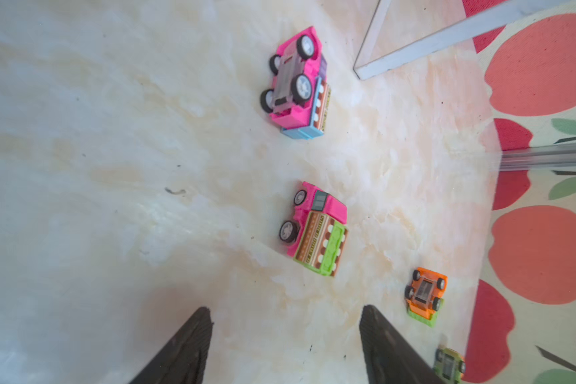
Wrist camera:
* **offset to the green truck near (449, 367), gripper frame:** Right by 9 inches; down by 10 inches; forward by 4 inches.
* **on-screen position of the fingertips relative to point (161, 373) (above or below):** Above.
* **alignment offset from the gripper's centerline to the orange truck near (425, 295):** Right by 6 inches; down by 5 inches.
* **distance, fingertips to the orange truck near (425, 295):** 9 inches.
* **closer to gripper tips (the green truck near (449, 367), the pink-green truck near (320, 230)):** The pink-green truck.
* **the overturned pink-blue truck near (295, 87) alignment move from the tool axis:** Right by 0 inches; up by 3 inches.
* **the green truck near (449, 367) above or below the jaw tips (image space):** Below.
